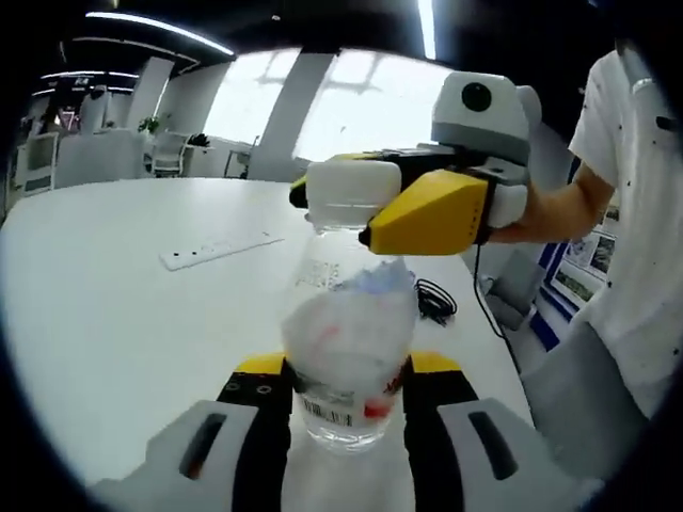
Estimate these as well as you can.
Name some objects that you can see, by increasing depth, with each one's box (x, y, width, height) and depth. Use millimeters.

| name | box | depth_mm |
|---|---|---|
| white power strip | [160, 231, 123, 40] | 261 |
| black coiled cable | [414, 278, 44, 48] | 454 |
| gray chair | [485, 250, 60, 81] | 1698 |

